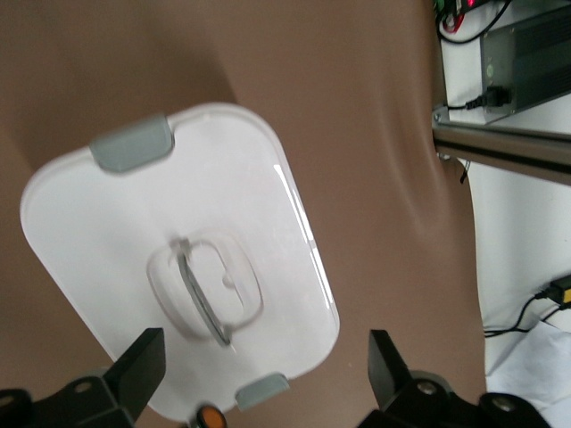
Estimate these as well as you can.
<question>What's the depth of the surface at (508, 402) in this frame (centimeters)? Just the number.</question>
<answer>9.5</answer>
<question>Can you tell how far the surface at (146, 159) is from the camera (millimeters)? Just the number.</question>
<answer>289</answer>
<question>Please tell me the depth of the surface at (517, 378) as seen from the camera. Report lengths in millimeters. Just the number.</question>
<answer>794</answer>
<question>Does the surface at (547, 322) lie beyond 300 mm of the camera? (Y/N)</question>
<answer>Y.</answer>
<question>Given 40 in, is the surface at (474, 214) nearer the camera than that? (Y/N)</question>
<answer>Y.</answer>
